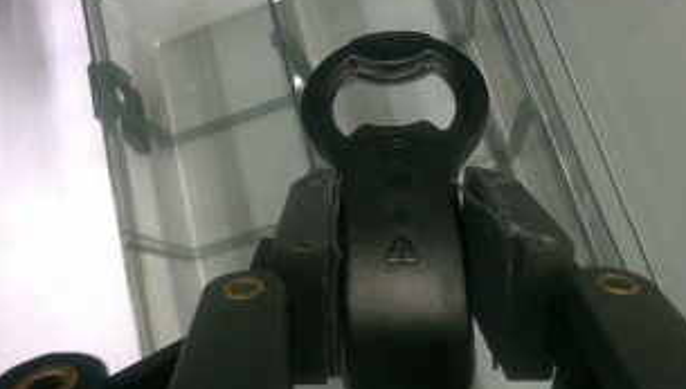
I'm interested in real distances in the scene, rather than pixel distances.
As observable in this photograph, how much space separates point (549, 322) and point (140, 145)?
0.168 meters

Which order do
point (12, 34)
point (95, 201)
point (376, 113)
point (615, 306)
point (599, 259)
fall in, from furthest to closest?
point (12, 34) > point (95, 201) > point (376, 113) > point (599, 259) > point (615, 306)

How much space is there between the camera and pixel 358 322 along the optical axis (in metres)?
0.085

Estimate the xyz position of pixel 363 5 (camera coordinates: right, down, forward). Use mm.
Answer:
(8, -75, 198)

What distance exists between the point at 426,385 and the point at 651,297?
3.8 centimetres

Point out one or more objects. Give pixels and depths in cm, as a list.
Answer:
- black bottle opener [401, 232]: 9.1 cm

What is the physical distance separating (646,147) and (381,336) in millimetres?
127

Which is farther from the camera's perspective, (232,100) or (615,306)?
(232,100)

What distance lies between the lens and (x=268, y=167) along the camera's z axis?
0.622ft

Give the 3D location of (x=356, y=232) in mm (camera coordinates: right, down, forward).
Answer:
(3, 7, 91)

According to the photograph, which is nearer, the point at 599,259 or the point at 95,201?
the point at 599,259

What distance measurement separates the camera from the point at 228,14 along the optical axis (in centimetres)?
21.3

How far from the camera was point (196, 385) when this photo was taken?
55 mm

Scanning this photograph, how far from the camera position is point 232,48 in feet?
0.681

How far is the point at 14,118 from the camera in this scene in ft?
0.745

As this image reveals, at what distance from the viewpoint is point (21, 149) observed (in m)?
0.222

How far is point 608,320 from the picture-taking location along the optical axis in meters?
0.063

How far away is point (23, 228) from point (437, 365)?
0.199 metres
